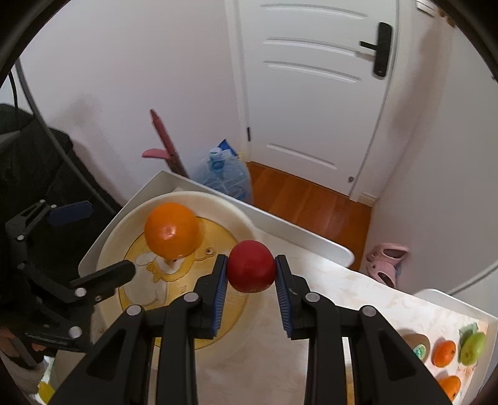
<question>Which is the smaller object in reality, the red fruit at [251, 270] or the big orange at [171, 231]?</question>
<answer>The red fruit</answer>
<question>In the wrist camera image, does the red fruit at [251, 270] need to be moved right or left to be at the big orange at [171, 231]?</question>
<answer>Left</answer>
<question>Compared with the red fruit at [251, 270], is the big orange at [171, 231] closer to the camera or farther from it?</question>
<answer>Farther</answer>
